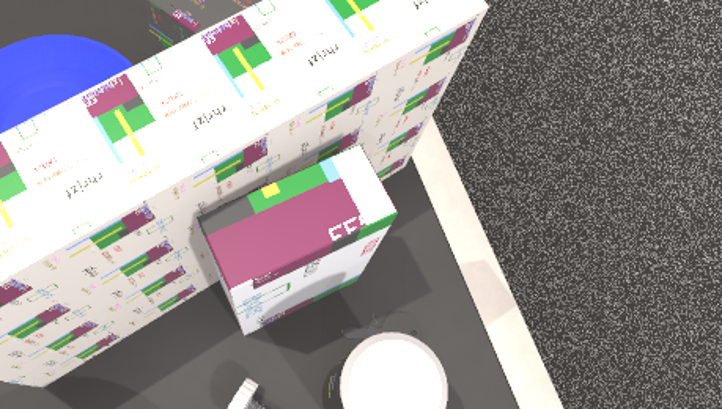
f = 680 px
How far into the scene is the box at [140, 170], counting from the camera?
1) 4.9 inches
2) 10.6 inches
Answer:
2
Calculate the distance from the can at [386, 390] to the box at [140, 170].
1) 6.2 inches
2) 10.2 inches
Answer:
1
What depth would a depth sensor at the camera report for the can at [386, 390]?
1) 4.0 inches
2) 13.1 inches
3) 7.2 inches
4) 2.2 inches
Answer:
2
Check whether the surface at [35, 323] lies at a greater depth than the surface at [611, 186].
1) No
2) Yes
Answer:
1
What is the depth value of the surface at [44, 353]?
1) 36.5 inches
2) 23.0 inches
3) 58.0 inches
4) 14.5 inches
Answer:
4
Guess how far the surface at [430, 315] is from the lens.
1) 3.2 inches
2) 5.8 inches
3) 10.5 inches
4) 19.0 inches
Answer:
4
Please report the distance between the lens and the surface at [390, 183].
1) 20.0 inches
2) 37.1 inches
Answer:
1
